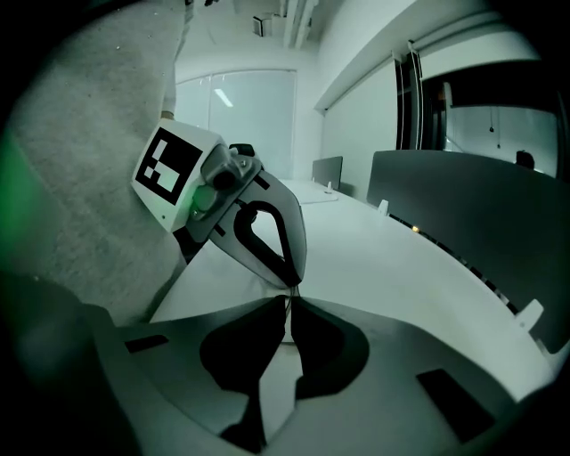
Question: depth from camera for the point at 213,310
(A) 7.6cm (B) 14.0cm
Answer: B

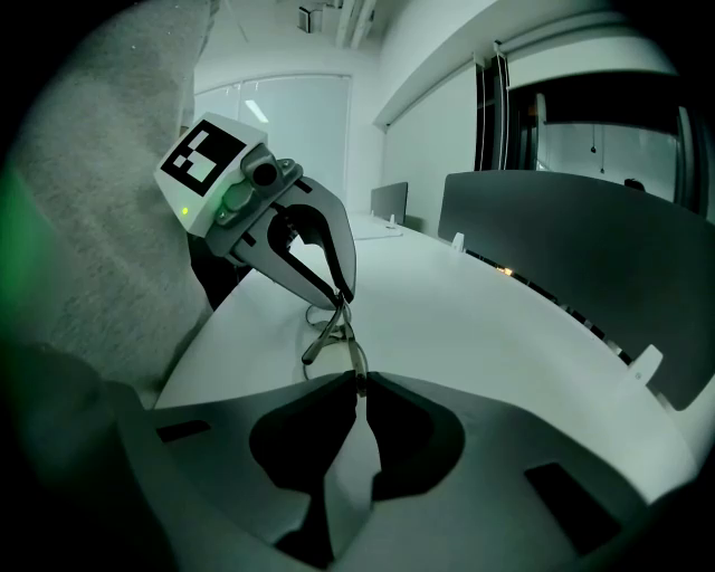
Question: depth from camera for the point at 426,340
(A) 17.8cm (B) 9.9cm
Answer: A

